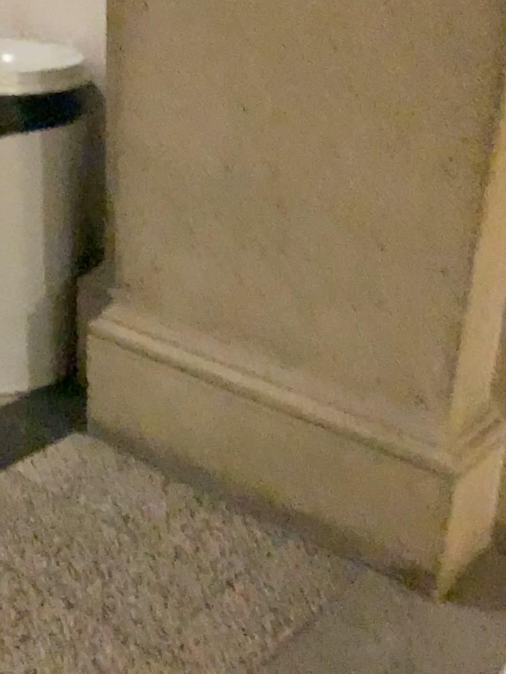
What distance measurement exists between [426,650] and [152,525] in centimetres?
54

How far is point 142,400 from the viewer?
202 cm

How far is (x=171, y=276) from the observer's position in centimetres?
192

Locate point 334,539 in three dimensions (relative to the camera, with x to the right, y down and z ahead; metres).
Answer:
(0.15, 0.36, 1.85)

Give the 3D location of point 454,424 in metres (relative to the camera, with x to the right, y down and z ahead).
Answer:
(0.32, 0.14, 1.66)

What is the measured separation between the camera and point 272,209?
1.74 metres

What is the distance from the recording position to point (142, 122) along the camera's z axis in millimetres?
1831

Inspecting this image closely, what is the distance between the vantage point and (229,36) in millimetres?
1675

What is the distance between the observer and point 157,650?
160 centimetres

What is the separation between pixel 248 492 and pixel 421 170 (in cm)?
71

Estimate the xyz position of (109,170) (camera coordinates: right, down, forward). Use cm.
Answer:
(-30, -34, 208)

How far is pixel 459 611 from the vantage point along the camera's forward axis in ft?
5.72

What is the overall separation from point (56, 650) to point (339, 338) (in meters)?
0.68

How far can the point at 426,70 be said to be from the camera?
150 centimetres

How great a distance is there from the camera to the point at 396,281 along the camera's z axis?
1638 mm
